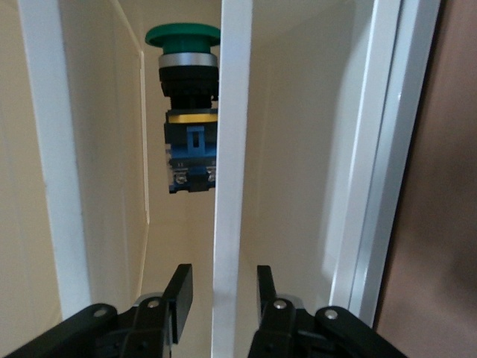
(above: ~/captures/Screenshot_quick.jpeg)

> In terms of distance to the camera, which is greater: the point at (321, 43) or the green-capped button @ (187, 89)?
the point at (321, 43)
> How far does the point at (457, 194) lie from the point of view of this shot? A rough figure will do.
120 millimeters
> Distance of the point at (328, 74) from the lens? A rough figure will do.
172 millimeters
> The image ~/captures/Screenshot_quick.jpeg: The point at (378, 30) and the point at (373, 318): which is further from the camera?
the point at (373, 318)
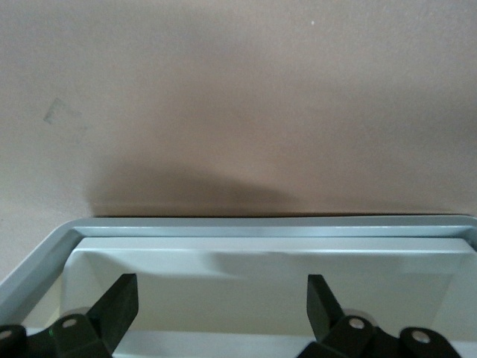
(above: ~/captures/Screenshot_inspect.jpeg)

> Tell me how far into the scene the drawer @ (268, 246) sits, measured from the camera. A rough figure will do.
180 millimeters
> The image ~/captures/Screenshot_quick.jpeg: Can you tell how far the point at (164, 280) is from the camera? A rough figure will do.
315 millimeters
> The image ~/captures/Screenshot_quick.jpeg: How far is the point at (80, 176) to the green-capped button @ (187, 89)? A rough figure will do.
60 millimeters
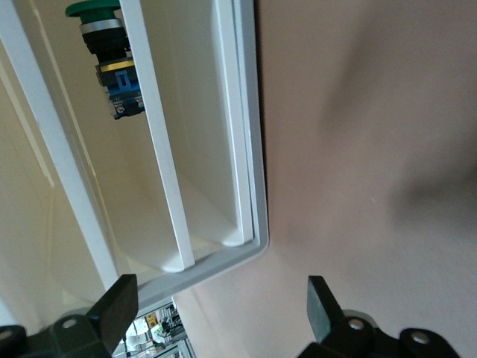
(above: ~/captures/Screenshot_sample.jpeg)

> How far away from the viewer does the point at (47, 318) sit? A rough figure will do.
243 millimeters
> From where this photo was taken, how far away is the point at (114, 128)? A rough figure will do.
508 millimeters
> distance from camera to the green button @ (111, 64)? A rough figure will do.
196 millimeters
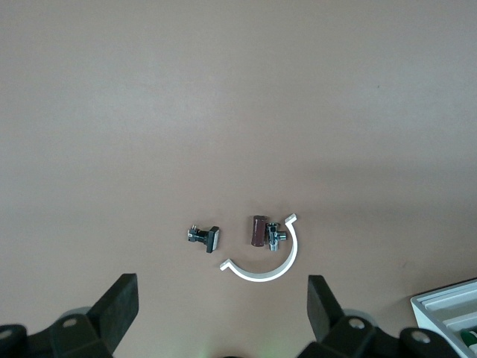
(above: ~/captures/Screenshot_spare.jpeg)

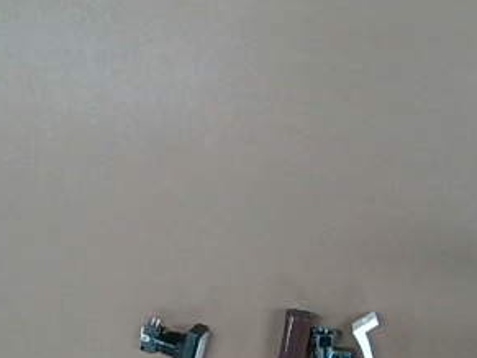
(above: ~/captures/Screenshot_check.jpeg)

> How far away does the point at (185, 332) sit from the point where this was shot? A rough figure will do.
632 millimeters
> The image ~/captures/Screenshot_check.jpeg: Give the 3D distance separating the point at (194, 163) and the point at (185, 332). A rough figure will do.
170 millimeters
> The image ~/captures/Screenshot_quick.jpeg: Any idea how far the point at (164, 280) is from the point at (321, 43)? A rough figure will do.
272 millimeters
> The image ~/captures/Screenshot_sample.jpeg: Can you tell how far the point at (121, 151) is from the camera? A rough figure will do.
524 millimeters
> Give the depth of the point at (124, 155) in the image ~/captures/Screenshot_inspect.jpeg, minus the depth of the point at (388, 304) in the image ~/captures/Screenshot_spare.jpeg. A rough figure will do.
-463 millimeters
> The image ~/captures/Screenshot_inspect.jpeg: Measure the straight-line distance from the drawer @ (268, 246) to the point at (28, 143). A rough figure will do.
169 millimeters
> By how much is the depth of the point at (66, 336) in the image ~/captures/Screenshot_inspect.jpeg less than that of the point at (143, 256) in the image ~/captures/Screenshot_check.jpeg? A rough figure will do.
534 millimeters
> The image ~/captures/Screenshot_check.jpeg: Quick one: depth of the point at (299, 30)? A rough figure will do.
606 millimeters
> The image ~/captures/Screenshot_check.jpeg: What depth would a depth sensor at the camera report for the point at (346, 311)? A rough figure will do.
620 millimeters
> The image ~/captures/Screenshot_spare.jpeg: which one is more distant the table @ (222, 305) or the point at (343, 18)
the table @ (222, 305)
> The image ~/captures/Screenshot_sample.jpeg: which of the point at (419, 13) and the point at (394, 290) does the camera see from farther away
the point at (394, 290)
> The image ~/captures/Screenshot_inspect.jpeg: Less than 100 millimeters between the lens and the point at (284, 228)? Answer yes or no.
no
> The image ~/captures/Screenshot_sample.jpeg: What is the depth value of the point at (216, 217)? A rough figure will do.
336 millimeters
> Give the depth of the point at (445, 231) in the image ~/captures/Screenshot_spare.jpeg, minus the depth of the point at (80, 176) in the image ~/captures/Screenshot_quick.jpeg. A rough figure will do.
497 millimeters
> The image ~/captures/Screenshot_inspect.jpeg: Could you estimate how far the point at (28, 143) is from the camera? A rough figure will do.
187 millimeters
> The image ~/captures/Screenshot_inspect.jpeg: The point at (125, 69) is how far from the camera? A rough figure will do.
156 millimeters
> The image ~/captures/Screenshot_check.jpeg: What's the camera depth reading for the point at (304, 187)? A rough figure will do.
615 millimeters
